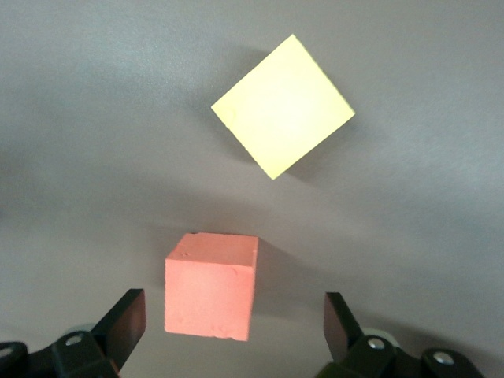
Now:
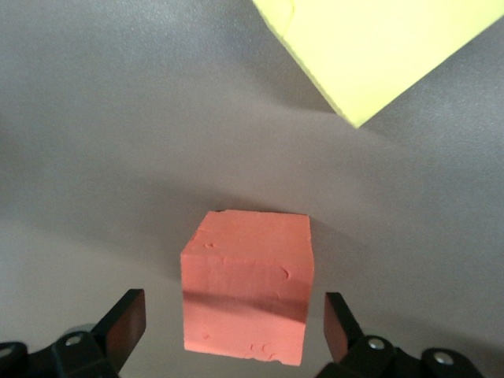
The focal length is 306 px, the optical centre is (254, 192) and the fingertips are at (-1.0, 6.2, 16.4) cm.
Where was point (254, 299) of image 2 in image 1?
[214, 291]
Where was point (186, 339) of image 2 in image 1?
[166, 323]
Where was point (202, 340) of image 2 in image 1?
[178, 323]
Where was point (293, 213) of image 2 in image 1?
[247, 235]
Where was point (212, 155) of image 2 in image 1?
[189, 193]
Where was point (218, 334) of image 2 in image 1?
[189, 318]
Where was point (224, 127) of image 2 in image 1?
[198, 174]
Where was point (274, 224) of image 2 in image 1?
[232, 241]
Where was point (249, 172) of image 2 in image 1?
[215, 206]
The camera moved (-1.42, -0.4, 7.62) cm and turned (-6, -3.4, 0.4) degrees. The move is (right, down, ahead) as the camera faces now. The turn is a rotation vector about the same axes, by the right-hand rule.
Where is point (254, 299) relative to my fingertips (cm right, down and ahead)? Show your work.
Same point in image 1: (214, 291)
Lens distortion: small
With the camera's turn undone = (214, 291) rotated by (6, 3.4, -0.4) degrees = (234, 256)
Parallax in y = 256 − 299 = -43 px
Pixels from centre = 256 − 192 = 64 px
Depth = (focal length × move down − pixels from centre × move ahead) / parallax = (306 × (-0.4) − 64 × 7.62) / (-43) = (-122.4 − 487.68) / (-43) = -610.08 / (-43) = 14.2 cm
Right of the camera = (x − centre x) × depth / focal length = (254 − 254) × 14.2 / 306 = 0.0 cm
Down from the camera = (y − centre y) × depth / focal length = (299 − 192) × 14.2 / 306 = 5.0 cm
From the fingertips = (right, down, depth) − fingertips = (0.0, 5.0, 14.2) − (-1.0, 6.2, 16.4) = (1.0, -1.2, -2.2) cm
Would the fingertips close on that exact spot? maybe
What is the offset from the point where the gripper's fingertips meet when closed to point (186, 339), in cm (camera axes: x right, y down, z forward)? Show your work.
Same point in image 1: (166, 323)
Lens distortion: small
With the camera's turn undone = (166, 323) rotated by (6, 3.4, -0.4) degrees = (189, 285)
Parallax in y = 285 − 339 = -54 px
Pixels from centre = 285 − 192 = 93 px
Depth = (focal length × move down − pixels from centre × move ahead) / parallax = (306 × (-0.4) − 93 × 7.62) / (-54) = (-122.4 − 708.66) / (-54) = -831.06 / (-54) = 15.4 cm
Right of the camera = (x − centre x) × depth / focal length = (186 − 254) × 15.4 / 306 = -3.4 cm
Down from the camera = (y − centre y) × depth / focal length = (339 − 192) × 15.4 / 306 = 7.4 cm
From the fingertips = (right, down, depth) − fingertips = (-3.4, 7.4, 15.4) − (-1.0, 6.2, 16.4) = (-2.4, 1.2, -1.0) cm
Would the fingertips close on that exact spot? maybe
